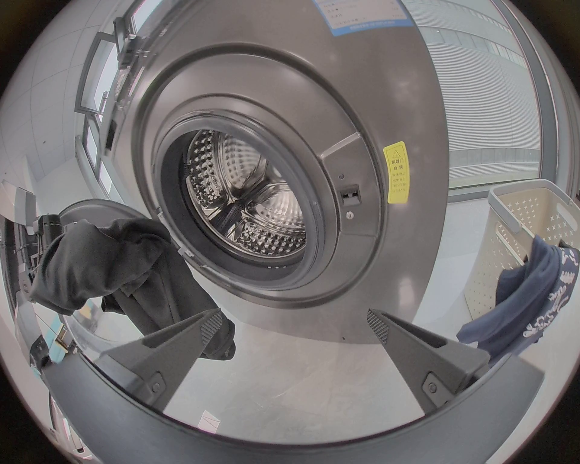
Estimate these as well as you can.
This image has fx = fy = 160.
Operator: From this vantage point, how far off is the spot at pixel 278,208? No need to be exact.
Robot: 55 cm
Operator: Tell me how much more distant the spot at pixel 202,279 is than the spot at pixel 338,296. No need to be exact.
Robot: 17 cm
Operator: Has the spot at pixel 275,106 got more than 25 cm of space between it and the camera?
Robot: No
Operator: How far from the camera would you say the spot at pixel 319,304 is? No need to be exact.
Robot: 28 cm
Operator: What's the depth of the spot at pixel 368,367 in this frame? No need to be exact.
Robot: 32 cm
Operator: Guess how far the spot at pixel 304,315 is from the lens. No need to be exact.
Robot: 33 cm
